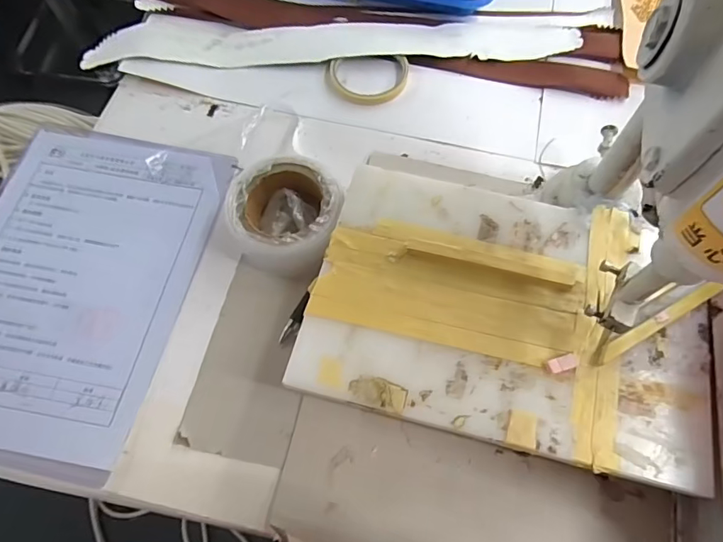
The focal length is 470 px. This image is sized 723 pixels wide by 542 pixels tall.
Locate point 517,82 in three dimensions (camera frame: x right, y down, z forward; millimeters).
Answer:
(176, -212, 517)

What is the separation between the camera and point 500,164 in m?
0.480

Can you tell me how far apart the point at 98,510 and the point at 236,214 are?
857mm

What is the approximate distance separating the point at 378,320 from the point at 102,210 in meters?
0.301

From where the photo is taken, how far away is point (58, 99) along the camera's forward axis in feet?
5.130

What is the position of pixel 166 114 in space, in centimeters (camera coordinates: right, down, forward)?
(-20.4, -16.5, 50.3)

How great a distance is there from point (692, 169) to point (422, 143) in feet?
1.083

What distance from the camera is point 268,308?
418 mm

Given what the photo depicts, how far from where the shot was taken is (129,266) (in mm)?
442

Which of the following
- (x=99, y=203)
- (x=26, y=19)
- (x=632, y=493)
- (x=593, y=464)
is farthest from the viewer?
(x=26, y=19)

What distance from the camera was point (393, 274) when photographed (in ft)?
1.205

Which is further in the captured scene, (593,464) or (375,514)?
(375,514)

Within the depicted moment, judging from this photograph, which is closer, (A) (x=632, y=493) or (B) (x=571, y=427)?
(B) (x=571, y=427)

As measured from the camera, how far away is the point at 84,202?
470 millimetres

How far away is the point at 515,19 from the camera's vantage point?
0.547 meters

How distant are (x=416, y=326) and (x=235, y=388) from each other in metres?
0.163

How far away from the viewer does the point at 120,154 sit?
1.602 ft

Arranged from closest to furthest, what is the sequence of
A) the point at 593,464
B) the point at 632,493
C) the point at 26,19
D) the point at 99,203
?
the point at 593,464 → the point at 632,493 → the point at 99,203 → the point at 26,19

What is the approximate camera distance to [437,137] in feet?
1.633

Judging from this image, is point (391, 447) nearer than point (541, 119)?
Yes

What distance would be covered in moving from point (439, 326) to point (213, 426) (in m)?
0.200

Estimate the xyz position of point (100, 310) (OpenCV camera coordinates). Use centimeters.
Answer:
(-23.1, 3.5, 42.7)

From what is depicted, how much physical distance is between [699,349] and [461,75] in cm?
36.1
